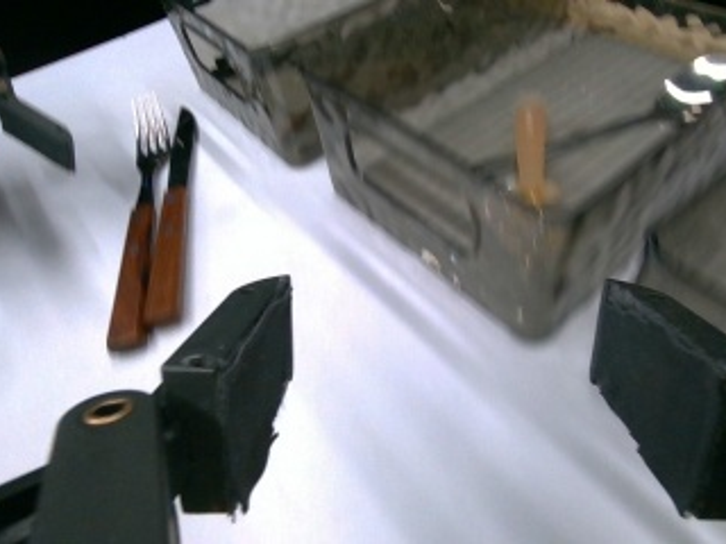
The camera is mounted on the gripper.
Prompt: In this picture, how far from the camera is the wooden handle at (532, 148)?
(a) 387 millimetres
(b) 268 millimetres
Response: (b)

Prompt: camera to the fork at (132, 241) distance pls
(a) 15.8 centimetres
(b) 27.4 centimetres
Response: (b)

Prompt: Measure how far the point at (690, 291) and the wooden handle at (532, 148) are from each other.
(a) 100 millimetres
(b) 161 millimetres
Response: (b)

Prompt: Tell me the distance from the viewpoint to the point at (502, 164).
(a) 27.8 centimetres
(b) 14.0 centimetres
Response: (a)

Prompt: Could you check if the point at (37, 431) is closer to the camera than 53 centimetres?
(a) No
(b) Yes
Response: (b)

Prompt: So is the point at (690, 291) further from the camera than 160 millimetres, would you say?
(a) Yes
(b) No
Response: (b)

